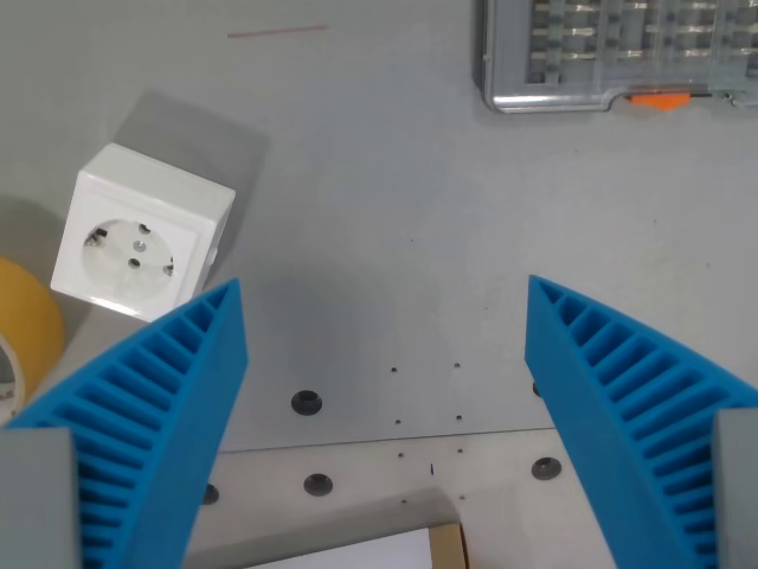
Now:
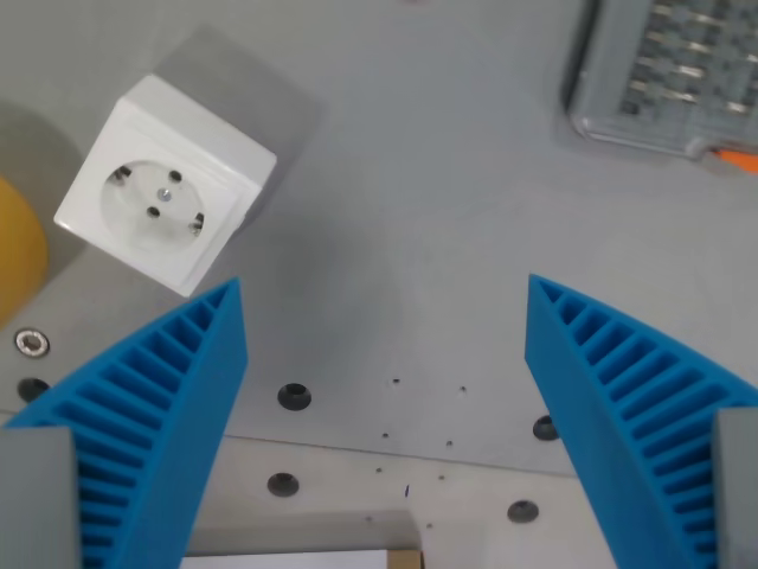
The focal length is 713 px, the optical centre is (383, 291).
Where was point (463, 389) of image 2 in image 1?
[457, 365]
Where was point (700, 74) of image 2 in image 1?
[592, 31]
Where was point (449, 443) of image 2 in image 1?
[458, 418]
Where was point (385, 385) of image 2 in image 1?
[385, 376]
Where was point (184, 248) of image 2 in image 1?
[162, 289]
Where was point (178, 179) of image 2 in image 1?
[147, 230]
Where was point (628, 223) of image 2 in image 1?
[569, 181]
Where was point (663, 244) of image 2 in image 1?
[609, 193]
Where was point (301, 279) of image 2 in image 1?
[285, 294]
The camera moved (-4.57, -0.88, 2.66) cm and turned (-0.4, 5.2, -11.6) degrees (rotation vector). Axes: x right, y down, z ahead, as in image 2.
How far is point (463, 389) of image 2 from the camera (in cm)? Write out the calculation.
In image 1: (457, 365)
Lens distortion: small
Without the rotation = (457, 365) rotated by (0.4, -5.2, 11.6) degrees = (377, 366)
Parallax in x = 377 - 463 = -86 px
Pixels from centre = 377 - 383 = -6 px
Depth = (focal length × move right - pixels from centre × move ahead) / parallax = (713 × (-4.57) - (-6) × 2.66) / (-86) = (-3258.41 - (-15.96)) / (-86) = -3242.45 / (-86) = 37.7 cm
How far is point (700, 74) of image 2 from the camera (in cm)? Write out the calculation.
In image 1: (592, 31)
Lens distortion: small
Without the rotation = (592, 31) rotated by (0.4, -5.2, 11.6) degrees = (571, 72)
Parallax in x = 571 - 700 = -129 px
Pixels from centre = 571 - 383 = 188 px
Depth = (focal length × move right - pixels from centre × move ahead) / parallax = (713 × (-4.57) - 188 × 2.66) / (-129) = (-3258.41 - 500.08) / (-129) = -3758.49 / (-129) = 29.1 cm
